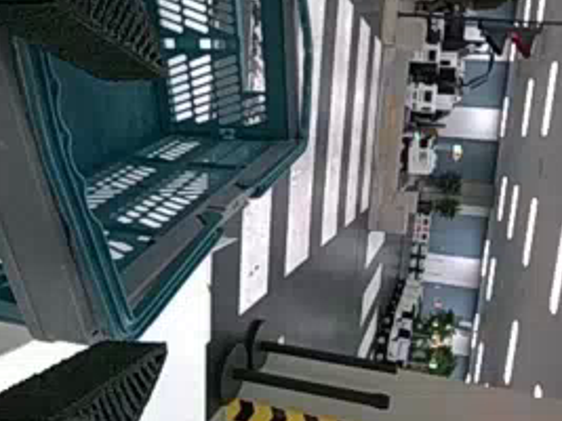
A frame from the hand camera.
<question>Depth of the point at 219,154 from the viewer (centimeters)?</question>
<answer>The camera is 43.0 cm from the point at 219,154.</answer>
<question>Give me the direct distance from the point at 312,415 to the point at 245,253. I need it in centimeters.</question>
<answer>About 95.4 cm.</answer>
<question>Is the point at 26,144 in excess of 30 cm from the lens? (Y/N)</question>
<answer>N</answer>
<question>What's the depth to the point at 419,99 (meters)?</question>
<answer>It's 8.561 m away.</answer>
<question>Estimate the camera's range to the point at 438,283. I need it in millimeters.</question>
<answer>Estimated at 13759 mm.</answer>
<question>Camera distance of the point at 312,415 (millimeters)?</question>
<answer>I'd estimate 2453 mm.</answer>
